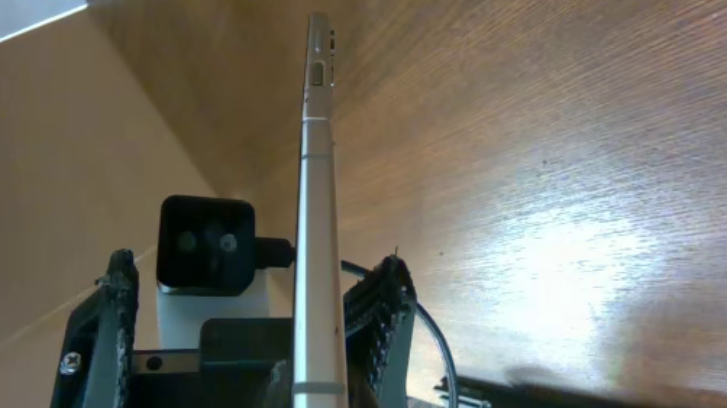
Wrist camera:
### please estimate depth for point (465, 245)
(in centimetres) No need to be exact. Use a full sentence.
Point (465, 245) appears at a camera distance of 40 centimetres.

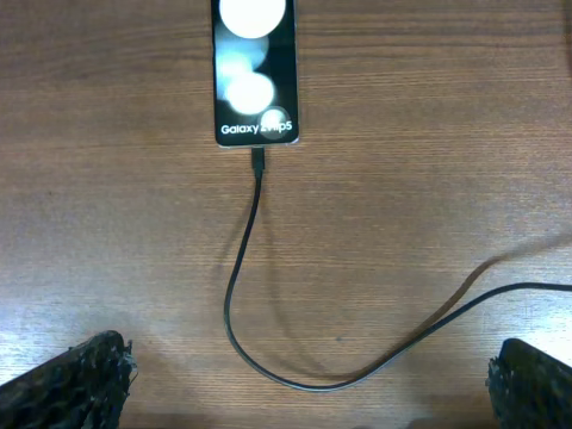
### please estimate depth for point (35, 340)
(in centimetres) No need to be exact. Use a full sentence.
Point (35, 340) appears at a camera distance of 36 centimetres.

